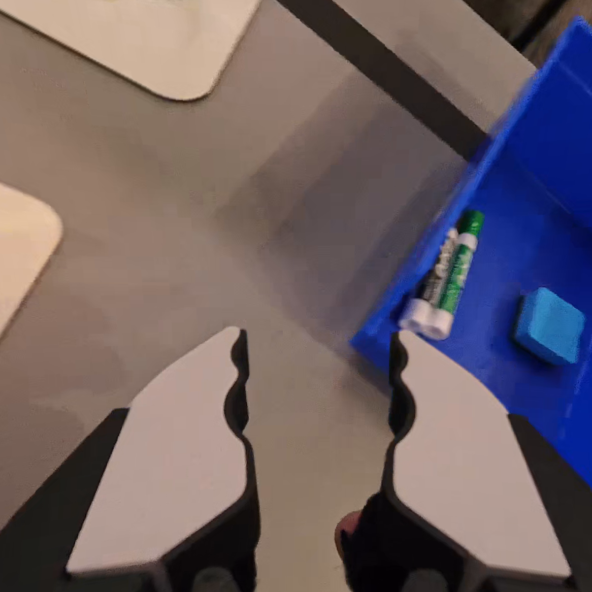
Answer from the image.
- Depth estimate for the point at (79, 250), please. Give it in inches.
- 9.9 in
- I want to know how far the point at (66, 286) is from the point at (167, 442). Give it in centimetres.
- 19.3 cm
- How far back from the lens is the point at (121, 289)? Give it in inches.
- 9.8 in
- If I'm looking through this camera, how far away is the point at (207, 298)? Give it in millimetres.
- 263 mm
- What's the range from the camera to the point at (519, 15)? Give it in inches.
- 80.6 in
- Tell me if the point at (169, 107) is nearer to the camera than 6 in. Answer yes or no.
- No
